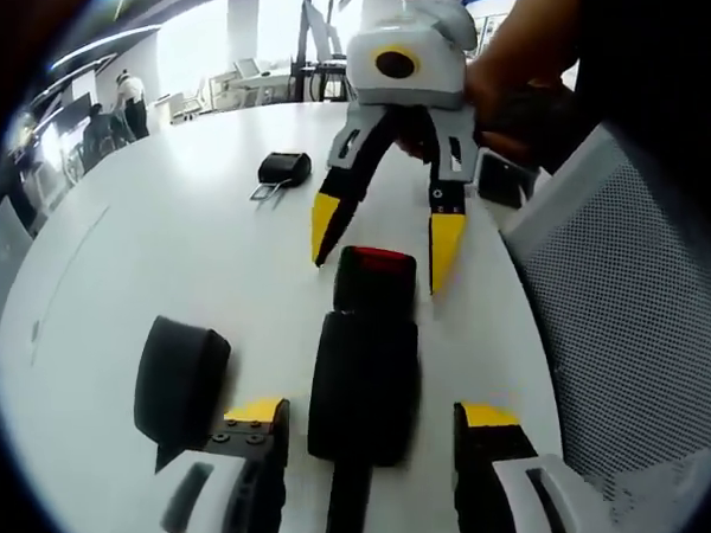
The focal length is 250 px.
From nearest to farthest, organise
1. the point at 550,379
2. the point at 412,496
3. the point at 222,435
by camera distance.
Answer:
the point at 222,435
the point at 412,496
the point at 550,379

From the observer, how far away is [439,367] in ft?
0.452

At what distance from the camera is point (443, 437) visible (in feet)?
0.359

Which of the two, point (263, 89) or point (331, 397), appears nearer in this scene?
point (331, 397)

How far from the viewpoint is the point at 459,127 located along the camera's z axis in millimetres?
142

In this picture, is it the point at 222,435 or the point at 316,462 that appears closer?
the point at 222,435

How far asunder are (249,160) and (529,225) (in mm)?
343

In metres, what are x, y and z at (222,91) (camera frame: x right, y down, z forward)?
(-2.216, -2.912, 2.962)

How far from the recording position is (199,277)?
170mm

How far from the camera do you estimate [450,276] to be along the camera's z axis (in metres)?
0.185

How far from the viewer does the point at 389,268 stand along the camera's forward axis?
0.146 m

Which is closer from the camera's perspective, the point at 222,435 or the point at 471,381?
the point at 222,435

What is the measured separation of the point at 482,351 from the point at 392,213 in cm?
14.4

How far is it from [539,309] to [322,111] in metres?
0.519

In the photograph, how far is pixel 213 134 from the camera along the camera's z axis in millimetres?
391

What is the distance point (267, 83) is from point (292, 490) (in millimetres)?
2257

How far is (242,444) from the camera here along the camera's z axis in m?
0.062

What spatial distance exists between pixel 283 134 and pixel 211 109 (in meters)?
4.409

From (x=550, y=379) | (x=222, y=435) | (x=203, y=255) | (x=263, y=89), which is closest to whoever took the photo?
(x=222, y=435)

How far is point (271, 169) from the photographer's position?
0.786 ft

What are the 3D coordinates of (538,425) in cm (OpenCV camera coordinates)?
(12.1, 10.4, 10.8)

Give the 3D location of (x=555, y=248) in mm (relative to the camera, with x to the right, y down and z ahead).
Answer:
(178, -20, 173)
